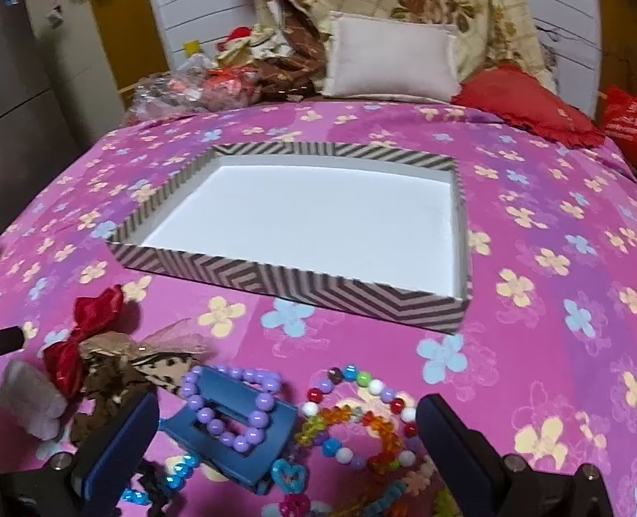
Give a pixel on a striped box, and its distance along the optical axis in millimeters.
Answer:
(298,282), 217 millimeters

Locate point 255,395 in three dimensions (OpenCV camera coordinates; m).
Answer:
(-0.032, 0.072, 0.151)

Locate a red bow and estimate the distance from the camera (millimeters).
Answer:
(64, 368), 177 millimeters

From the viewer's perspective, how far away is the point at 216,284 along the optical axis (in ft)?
0.840

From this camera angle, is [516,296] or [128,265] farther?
[128,265]

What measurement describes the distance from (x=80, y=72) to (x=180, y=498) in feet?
6.263

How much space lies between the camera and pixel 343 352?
0.202 metres

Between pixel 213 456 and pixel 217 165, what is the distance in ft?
1.313

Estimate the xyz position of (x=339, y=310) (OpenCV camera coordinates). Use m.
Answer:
(0.015, 0.037, 0.225)

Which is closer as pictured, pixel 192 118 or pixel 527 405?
pixel 527 405

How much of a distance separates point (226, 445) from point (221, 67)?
3.722 feet

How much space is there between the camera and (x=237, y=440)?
0.439ft

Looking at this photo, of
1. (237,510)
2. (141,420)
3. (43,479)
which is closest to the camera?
(43,479)

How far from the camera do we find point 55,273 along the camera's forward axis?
12.22 inches

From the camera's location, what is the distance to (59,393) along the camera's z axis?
0.525 feet

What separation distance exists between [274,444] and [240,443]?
1.7 cm

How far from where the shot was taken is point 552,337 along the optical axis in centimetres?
19.1

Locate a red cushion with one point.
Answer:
(524,108)

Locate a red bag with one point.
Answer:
(635,118)

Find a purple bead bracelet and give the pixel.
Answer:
(242, 405)

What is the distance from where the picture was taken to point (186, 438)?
0.130 meters

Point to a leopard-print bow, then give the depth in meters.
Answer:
(145, 359), 0.175 meters

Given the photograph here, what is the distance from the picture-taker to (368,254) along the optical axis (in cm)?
27.2
